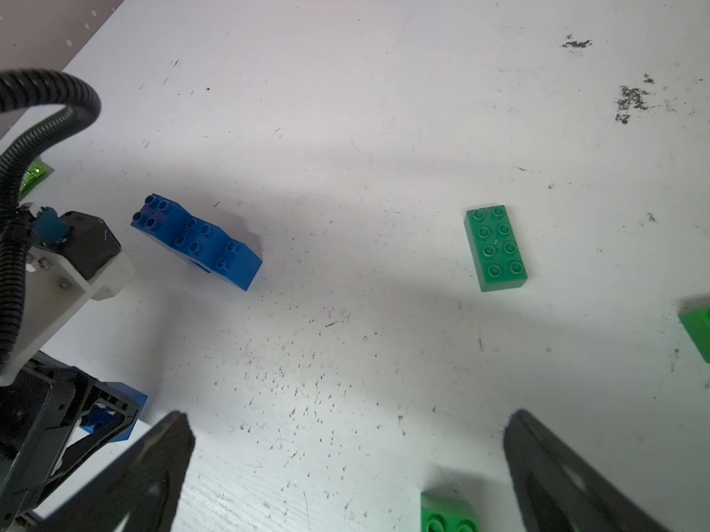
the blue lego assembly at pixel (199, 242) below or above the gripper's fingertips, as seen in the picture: above
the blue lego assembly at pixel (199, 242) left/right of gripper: left
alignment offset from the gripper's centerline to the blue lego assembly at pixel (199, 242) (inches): left 4.9, then down 1.2
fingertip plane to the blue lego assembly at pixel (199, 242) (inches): 6.9
